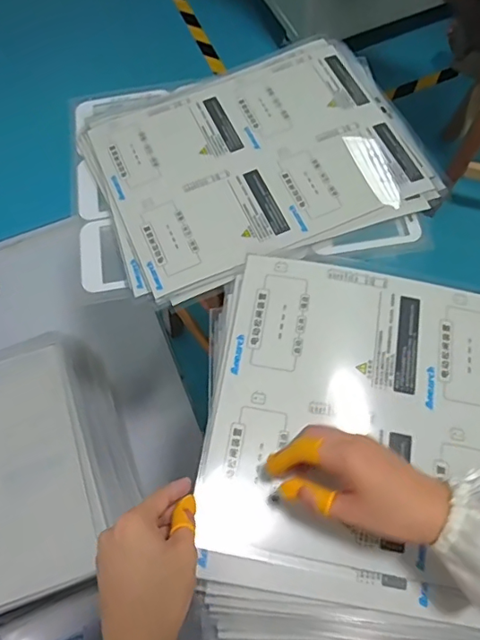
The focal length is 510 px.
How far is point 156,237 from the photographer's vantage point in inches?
24.45

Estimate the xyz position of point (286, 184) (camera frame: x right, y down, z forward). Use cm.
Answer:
(5.8, -17.0, 64.2)

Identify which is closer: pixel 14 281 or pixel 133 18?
pixel 14 281

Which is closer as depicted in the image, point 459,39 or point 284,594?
point 284,594

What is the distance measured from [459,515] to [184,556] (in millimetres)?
195

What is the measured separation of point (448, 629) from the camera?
42.4 cm

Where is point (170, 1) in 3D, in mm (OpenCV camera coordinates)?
(-234, -1075, 1733)

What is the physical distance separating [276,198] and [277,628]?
0.46m

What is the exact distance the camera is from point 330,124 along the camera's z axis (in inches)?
26.57

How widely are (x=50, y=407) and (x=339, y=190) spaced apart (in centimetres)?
59.0

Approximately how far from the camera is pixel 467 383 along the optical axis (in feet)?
1.62

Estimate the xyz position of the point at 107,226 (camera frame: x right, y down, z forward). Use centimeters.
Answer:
(-16.3, -11.6, 63.5)

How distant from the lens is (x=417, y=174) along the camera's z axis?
0.65 meters

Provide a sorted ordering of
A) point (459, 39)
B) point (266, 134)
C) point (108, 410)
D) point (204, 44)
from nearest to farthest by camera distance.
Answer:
1. point (266, 134)
2. point (108, 410)
3. point (459, 39)
4. point (204, 44)

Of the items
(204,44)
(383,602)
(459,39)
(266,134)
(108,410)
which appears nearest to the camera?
(383,602)

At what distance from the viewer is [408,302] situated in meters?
0.52

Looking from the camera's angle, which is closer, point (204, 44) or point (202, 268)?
point (202, 268)

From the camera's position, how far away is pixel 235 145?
2.195 ft

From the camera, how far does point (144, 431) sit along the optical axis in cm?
113.2

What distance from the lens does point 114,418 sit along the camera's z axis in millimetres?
1011

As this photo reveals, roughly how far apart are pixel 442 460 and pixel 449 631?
0.449ft

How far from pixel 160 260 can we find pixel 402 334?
0.29m

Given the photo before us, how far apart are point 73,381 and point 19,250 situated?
23.33 inches
